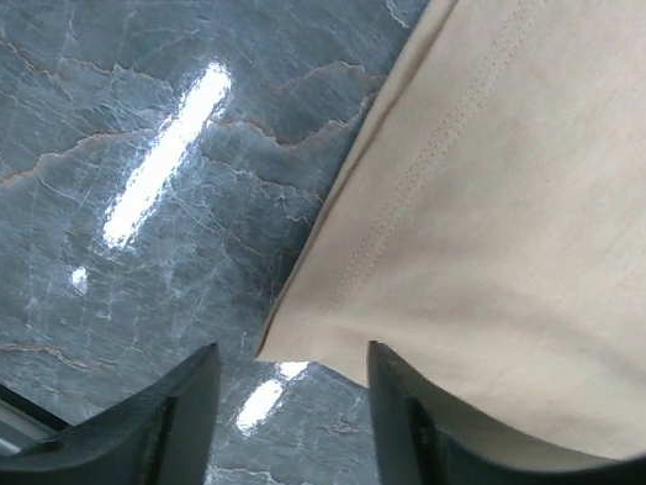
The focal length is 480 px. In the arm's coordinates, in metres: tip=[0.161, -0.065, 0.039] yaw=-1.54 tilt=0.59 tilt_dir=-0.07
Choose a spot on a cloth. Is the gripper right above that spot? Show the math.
Cloth: pixel (499, 240)
Where the gripper would land: (286, 325)
Gap right in the image ≈ 0.077 m
Gap up in the image ≈ 0.031 m
Image right, in the arm's axes = (cos(yaw), sin(yaw)) = (cos(-1.54), sin(-1.54)) = (0.031, -1.000)
Image up, in the arm's axes = (-sin(yaw), cos(yaw)) = (1.000, 0.031)
Move = gap right × image right + gap up × image up = 0.077 × (0.031, -1.000) + 0.031 × (1.000, 0.031) = (0.033, -0.076) m
Goal = tip + move = (0.161, -0.065) + (0.033, -0.076) = (0.194, -0.141) m
Distance to move = √(0.033² + (-0.076)²) = 0.083 m
Lined up (within 0.02 m)? 0.083 ≥ 0.02, so no
